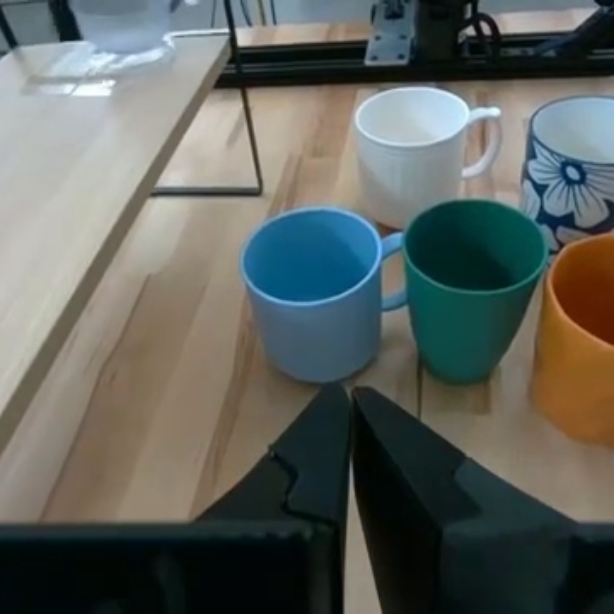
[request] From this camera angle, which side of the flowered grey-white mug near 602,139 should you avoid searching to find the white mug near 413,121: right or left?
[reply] Right
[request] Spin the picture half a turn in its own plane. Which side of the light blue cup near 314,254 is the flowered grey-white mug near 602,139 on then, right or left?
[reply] Left
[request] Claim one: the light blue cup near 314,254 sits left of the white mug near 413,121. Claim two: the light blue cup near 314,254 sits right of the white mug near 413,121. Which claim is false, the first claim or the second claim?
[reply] The second claim
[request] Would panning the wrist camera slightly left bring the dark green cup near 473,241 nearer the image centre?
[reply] No
